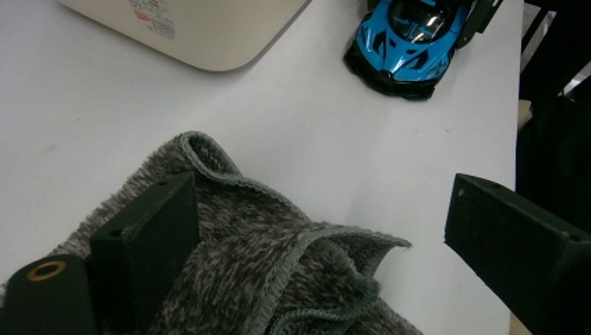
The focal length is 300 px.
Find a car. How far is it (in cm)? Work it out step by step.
Pixel: (399, 55)
Opposite edges: (361, 23), (451, 57)
Size in pixels = sqrt((451 - 361)^2 + (57 - 23)^2) = 96 px
Real size: about 6.5 cm
Distance from the camera = focal length * real size / size in pixels = 300 * 6.5 / 96 = 20.3 cm
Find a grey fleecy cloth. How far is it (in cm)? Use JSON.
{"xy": [276, 278], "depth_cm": 9.9}
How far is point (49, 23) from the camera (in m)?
0.209
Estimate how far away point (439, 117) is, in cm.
20.5
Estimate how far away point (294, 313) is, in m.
0.113
